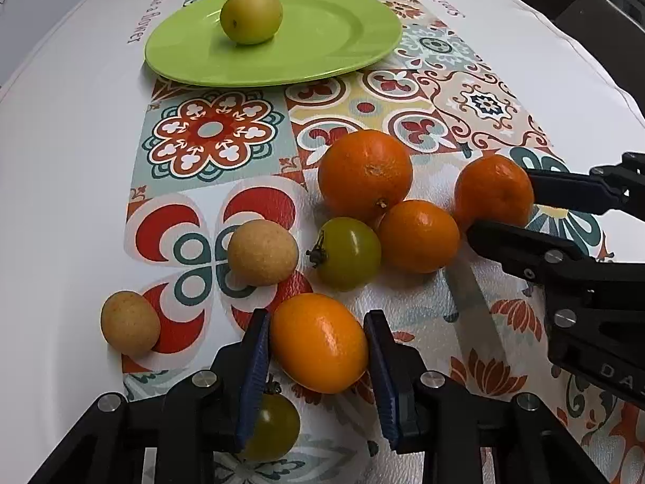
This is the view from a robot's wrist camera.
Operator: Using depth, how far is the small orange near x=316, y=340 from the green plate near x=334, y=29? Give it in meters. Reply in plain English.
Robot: In the real scene, the small orange near x=316, y=340 and the green plate near x=334, y=29 are separated by 0.260 meters, point to point.
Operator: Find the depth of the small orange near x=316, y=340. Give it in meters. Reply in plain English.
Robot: In this image, the depth of the small orange near x=316, y=340 is roughly 0.100 meters.
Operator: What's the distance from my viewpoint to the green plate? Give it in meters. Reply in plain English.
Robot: The green plate sits 0.246 meters from the camera.
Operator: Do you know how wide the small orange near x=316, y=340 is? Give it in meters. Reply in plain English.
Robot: The breadth of the small orange near x=316, y=340 is about 0.030 meters.
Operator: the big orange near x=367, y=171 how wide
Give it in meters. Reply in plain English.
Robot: The big orange near x=367, y=171 is roughly 0.042 meters across.
